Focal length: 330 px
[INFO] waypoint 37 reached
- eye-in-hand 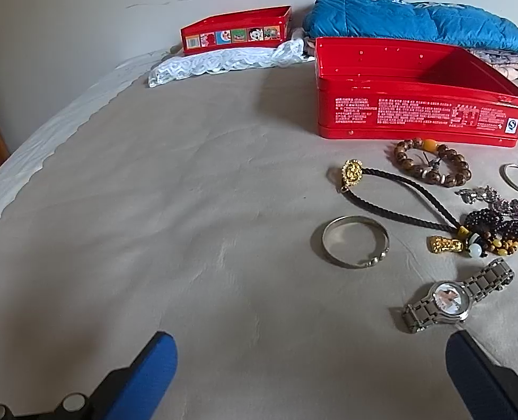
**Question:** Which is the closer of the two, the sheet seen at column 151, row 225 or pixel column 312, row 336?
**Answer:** pixel column 312, row 336

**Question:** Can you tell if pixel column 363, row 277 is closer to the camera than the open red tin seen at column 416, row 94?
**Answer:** yes

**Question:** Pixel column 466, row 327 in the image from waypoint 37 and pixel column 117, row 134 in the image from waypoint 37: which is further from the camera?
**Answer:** pixel column 117, row 134 in the image from waypoint 37

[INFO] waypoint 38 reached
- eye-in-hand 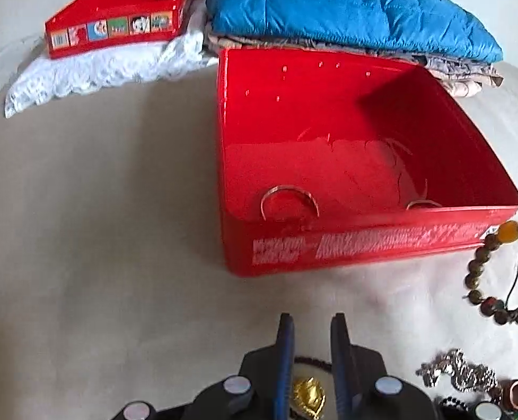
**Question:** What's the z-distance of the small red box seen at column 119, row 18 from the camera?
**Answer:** 15.5 in

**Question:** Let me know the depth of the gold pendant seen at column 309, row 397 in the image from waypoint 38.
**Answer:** 7.2 in

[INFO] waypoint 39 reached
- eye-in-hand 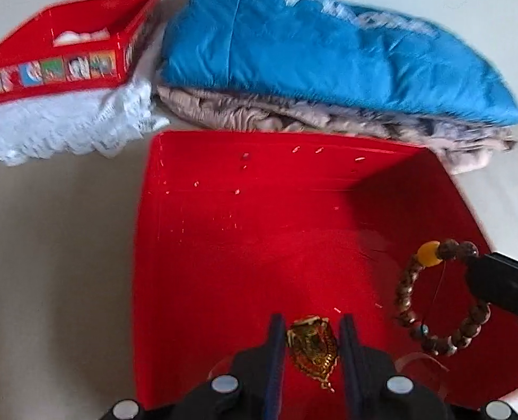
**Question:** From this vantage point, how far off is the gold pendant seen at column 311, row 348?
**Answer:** 4.6 in

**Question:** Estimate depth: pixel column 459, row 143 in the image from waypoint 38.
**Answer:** 11.8 in

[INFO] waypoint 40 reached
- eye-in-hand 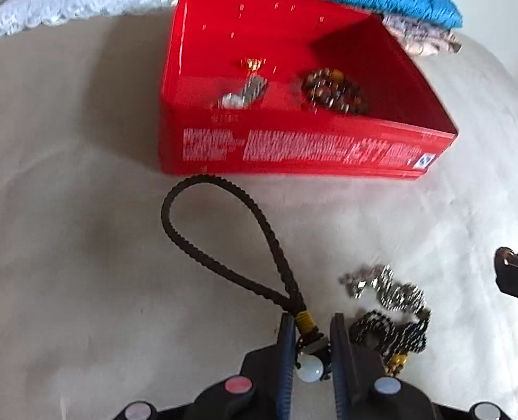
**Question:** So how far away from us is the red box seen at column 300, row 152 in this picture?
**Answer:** 9.6 in

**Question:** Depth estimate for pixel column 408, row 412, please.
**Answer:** 2.3 in

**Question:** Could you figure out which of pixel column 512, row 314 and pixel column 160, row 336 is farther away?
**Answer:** pixel column 512, row 314

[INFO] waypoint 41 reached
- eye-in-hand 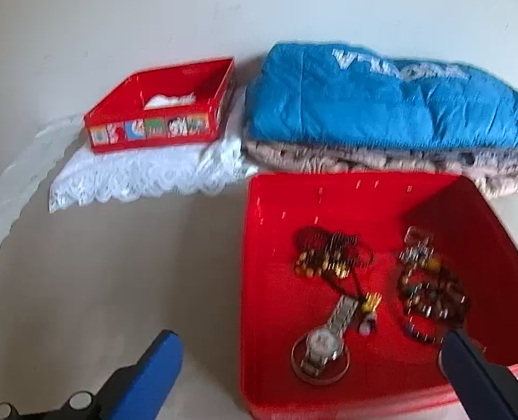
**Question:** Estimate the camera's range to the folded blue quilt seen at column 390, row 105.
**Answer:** 15.5 in

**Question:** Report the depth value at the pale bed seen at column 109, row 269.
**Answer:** 13.5 in

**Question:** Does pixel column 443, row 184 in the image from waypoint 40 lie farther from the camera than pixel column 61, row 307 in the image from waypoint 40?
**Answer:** yes

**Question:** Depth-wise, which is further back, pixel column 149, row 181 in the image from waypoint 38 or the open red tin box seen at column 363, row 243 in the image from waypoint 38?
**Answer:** pixel column 149, row 181 in the image from waypoint 38

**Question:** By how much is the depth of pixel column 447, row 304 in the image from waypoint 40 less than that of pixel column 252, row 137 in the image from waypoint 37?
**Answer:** 5.4 in

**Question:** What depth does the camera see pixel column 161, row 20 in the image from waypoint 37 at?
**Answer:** 33.0 in

